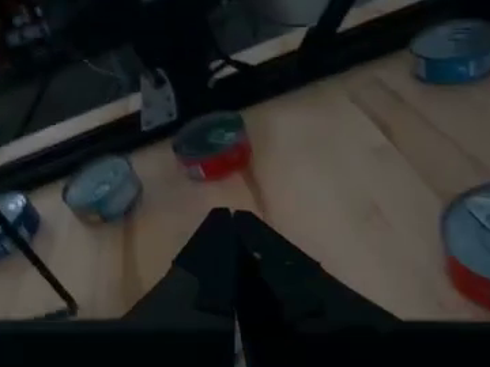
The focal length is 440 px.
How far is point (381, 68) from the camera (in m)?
0.520
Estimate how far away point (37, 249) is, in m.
0.471
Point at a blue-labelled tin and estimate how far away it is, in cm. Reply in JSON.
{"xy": [456, 48], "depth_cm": 44.0}
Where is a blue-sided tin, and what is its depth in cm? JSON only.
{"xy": [102, 192], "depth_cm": 45.7}
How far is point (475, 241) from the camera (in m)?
0.268
